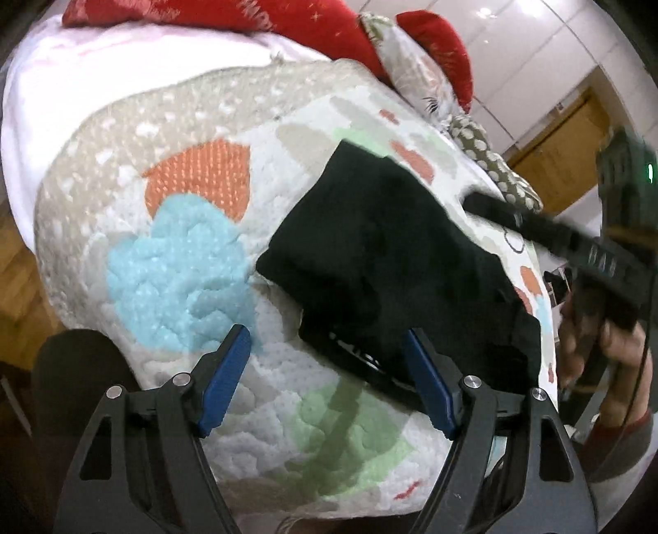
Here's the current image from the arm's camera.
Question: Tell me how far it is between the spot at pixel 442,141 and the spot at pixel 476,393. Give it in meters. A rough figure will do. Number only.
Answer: 0.63

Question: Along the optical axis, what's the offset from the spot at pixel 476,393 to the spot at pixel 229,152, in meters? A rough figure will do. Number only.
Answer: 0.10

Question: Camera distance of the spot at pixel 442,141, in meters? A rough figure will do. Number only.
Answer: 0.52

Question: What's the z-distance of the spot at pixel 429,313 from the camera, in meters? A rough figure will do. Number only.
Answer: 0.17

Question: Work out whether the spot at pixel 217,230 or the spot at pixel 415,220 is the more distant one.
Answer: spot at pixel 415,220

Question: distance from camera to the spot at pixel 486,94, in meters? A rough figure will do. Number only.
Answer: 1.37

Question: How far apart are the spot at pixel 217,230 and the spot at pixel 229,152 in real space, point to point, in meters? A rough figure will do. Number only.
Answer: 0.07

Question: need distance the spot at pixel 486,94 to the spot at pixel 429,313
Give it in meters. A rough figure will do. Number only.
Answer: 2.23

